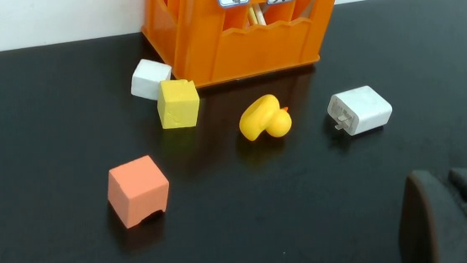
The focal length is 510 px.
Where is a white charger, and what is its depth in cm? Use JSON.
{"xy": [359, 110], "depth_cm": 55.6}
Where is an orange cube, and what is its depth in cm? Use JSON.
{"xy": [139, 187], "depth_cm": 41.1}
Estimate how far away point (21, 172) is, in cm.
44.9
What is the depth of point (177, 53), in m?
0.568
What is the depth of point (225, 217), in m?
0.446
